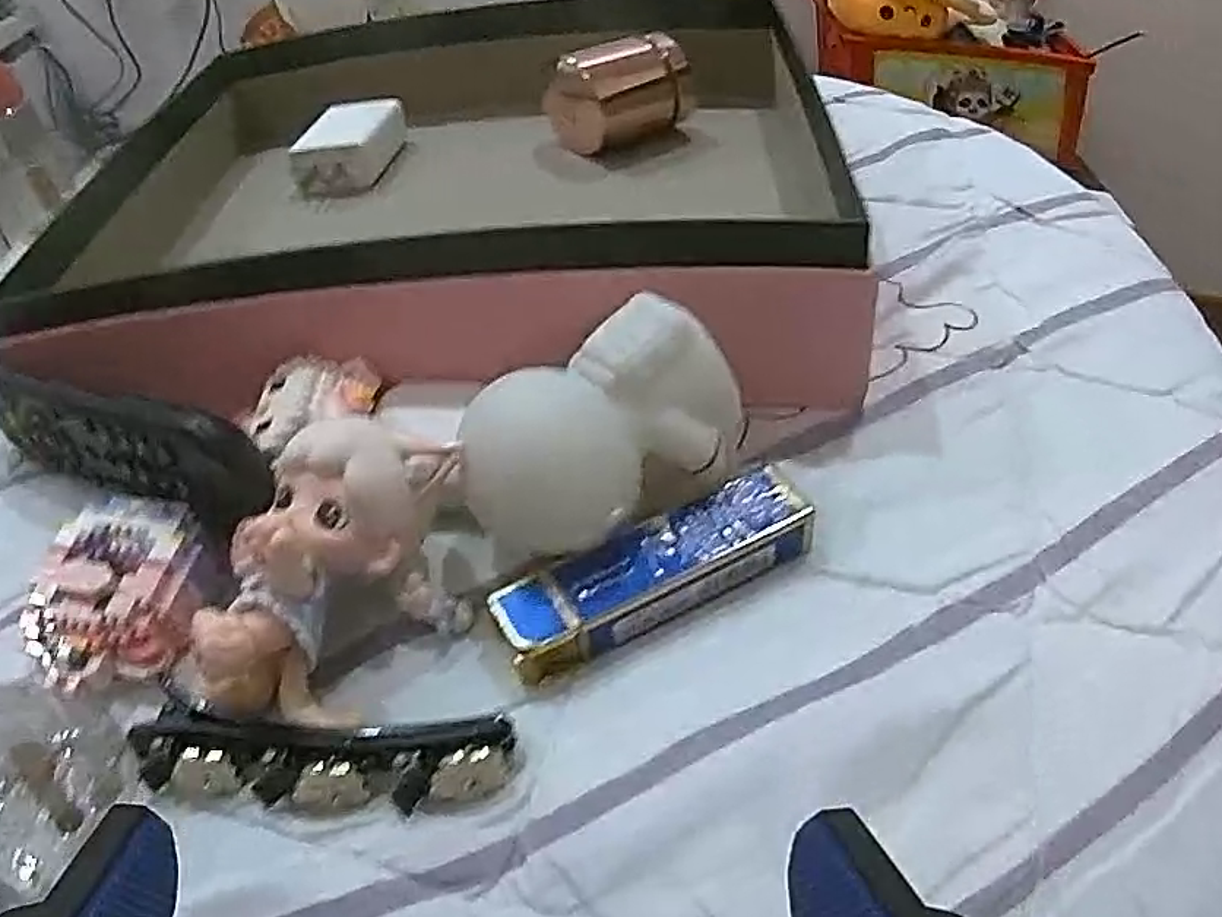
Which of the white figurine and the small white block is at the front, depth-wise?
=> The white figurine sits closer.
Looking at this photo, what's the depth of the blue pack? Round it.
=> 20 centimetres.
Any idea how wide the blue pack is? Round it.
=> That'd be about 2 centimetres.
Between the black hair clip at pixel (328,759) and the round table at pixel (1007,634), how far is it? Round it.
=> Roughly 16 centimetres in a straight line.
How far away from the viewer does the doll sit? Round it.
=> The depth is 20 centimetres.
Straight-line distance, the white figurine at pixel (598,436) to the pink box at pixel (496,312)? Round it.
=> The distance is about 6 centimetres.
